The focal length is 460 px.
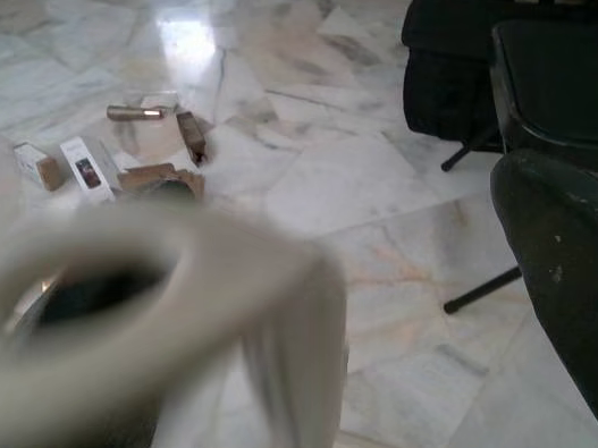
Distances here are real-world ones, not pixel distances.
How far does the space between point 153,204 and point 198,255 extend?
0.02 meters

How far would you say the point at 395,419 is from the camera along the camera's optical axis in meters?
0.73

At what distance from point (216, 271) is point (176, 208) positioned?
1.9cm

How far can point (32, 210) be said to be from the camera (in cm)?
108.2

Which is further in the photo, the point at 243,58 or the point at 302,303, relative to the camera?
the point at 243,58

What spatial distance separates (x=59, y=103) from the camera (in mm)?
1367

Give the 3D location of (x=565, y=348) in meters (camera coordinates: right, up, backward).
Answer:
(0.042, -0.020, -0.073)

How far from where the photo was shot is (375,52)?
1.49 metres

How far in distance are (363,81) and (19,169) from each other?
0.98 metres

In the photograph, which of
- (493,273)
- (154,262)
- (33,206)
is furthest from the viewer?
(33,206)

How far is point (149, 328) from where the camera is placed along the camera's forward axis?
0.06m

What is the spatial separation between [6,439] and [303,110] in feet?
4.25

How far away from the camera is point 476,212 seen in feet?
3.29

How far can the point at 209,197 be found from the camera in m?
1.09

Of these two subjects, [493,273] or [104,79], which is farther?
[104,79]

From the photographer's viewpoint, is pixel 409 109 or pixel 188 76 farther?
pixel 188 76

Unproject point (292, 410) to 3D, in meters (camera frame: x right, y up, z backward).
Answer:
(-0.001, -0.032, -0.080)

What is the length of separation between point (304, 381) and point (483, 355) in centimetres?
80.2

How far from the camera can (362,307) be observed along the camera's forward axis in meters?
0.86

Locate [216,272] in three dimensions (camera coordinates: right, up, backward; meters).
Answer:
(-0.013, -0.007, -0.072)

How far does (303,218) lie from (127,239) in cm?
94.5

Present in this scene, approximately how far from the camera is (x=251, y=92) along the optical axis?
1.37 m

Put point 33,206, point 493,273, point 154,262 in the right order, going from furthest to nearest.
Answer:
point 33,206, point 493,273, point 154,262
